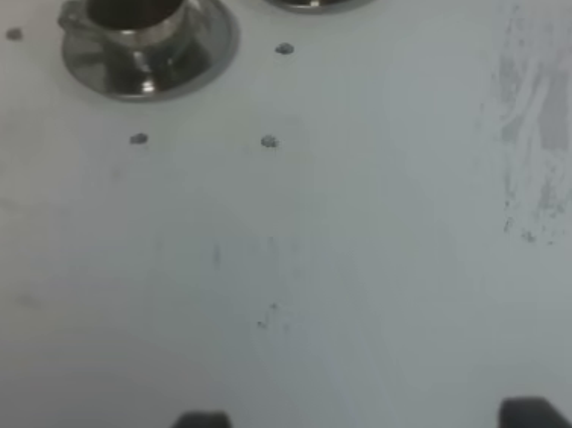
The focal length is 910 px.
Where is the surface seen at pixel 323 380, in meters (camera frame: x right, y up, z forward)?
(0.017, -0.072, 0.397)

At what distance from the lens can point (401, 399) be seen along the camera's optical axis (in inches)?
15.28

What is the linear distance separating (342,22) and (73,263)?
0.213 metres

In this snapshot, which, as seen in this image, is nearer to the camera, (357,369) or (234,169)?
(357,369)

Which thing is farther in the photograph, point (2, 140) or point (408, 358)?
point (2, 140)

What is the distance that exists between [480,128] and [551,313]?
0.115 meters

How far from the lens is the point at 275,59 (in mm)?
524

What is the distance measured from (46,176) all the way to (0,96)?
0.232ft

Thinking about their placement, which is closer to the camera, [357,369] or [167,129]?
[357,369]

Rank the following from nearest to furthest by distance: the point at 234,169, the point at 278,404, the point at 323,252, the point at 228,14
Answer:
the point at 278,404
the point at 323,252
the point at 234,169
the point at 228,14

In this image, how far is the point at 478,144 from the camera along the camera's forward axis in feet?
1.543

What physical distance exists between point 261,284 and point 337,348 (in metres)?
0.050

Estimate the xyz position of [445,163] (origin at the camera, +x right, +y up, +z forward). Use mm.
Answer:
(82, 26, 465)

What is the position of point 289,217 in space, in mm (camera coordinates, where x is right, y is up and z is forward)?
(1, -2, 453)

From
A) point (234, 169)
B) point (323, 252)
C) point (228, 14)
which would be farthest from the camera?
point (228, 14)

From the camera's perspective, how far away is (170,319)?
1.389 feet

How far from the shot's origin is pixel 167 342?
41.6 cm

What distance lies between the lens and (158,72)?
508 millimetres

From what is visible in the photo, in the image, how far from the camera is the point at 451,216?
1.458 feet

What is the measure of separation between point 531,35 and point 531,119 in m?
0.065

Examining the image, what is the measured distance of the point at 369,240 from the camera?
0.440 metres

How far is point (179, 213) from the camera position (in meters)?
0.461

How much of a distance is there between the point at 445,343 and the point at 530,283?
0.168 ft
